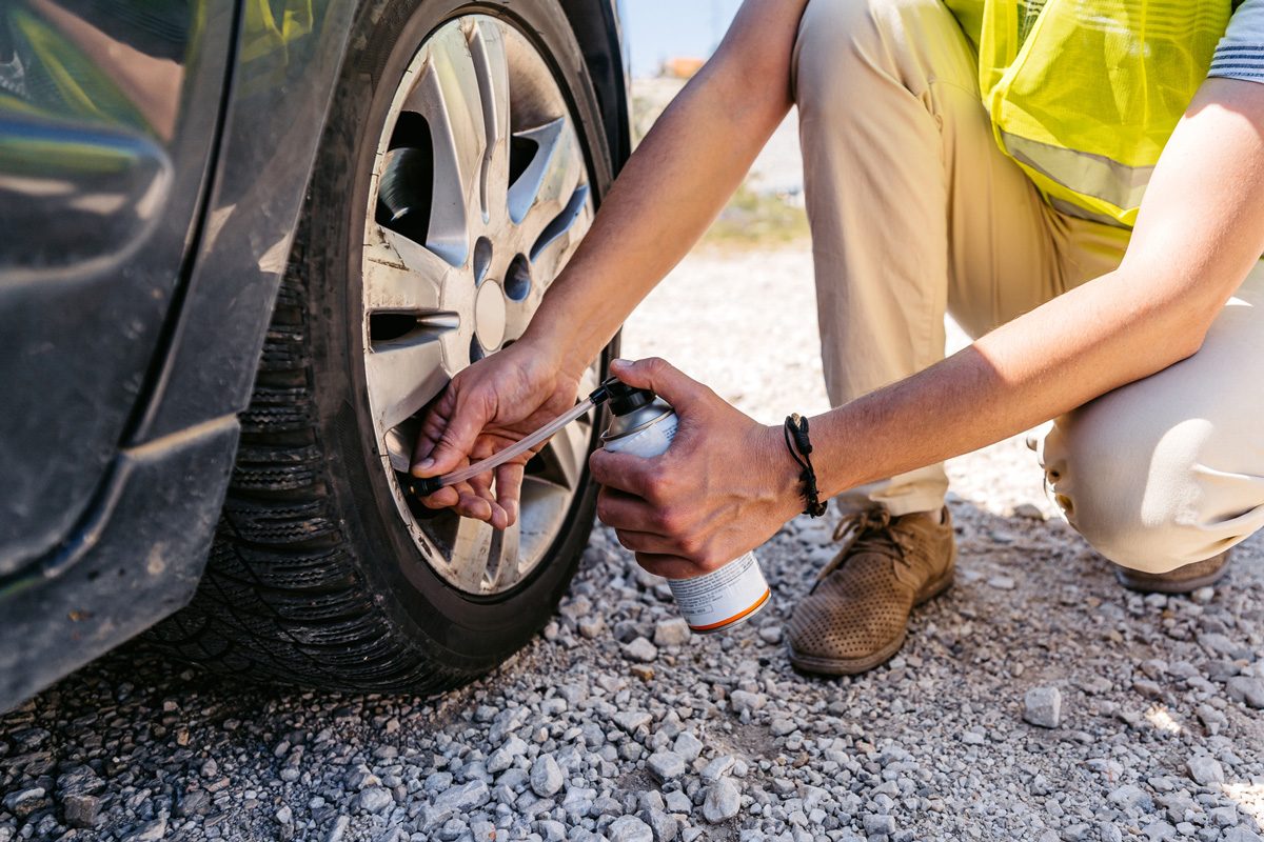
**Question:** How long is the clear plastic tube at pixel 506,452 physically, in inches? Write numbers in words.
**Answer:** Five inches

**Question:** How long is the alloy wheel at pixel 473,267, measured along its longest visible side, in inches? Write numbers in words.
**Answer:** Seventeen inches

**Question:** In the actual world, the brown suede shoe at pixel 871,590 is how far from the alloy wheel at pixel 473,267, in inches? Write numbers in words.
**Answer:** Eighteen inches

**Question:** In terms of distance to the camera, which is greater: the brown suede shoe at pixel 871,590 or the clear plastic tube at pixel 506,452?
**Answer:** The brown suede shoe

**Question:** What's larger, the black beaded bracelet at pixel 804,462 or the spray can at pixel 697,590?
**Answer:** The spray can

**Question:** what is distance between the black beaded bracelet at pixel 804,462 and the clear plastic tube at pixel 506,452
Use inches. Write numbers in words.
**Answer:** Eight inches

